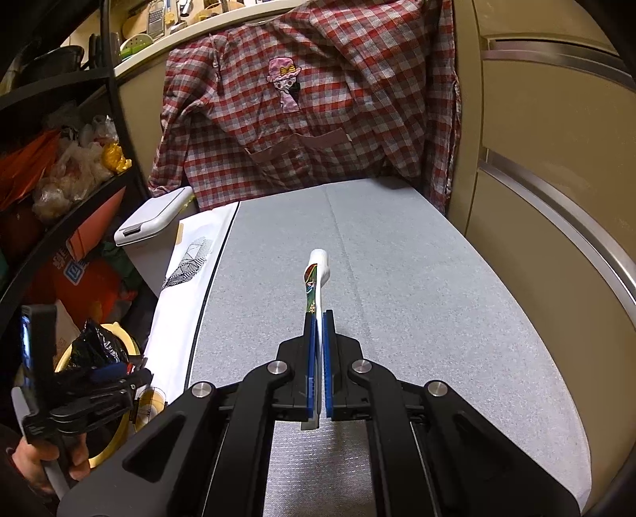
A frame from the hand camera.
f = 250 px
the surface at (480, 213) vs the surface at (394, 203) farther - the surface at (394, 203)
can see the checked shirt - yes
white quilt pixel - not in view
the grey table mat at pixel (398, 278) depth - 29.1 cm
